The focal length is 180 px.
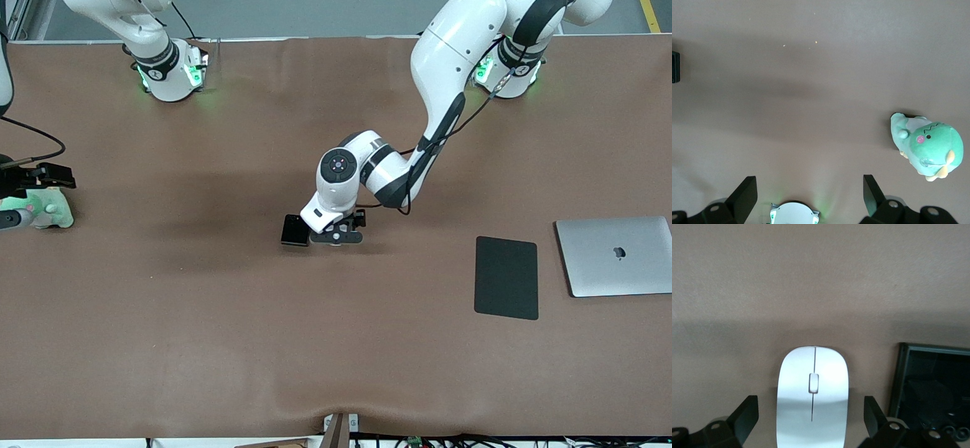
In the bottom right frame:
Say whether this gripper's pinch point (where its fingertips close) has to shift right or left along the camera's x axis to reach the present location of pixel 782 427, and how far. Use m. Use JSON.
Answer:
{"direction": "left", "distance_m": 0.020}

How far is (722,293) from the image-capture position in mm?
147

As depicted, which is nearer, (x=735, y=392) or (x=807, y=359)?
(x=807, y=359)

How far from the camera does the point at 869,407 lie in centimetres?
13.5

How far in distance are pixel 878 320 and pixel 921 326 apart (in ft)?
0.13

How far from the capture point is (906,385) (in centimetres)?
15.2

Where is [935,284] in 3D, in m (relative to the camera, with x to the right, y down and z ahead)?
(0.095, -0.045, 0.149)

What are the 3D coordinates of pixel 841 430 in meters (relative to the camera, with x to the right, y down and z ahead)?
(0.015, 0.072, 0.140)

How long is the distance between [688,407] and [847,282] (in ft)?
0.58

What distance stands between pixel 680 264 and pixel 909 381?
0.21 m

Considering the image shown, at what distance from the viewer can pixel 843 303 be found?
0.15m

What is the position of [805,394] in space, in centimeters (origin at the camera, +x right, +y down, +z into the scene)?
(-1.3, 4.2, 13.6)

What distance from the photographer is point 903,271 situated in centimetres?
14.7

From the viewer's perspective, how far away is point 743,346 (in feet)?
0.51

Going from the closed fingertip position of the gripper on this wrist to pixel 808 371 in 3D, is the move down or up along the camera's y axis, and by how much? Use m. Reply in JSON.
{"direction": "up", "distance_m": 0.037}

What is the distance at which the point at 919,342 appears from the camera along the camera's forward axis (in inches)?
6.15

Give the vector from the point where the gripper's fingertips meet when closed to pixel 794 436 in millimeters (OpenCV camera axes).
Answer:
(-11, 15, -23)

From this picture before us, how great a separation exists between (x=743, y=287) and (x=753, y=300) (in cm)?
1.3

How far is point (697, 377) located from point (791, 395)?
89mm

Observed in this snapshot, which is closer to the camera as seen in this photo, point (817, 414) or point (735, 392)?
point (817, 414)

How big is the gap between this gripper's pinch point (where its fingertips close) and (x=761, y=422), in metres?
0.05

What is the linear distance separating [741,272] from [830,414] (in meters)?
0.13

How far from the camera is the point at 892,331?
15.4cm

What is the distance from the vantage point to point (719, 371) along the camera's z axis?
6.17 inches
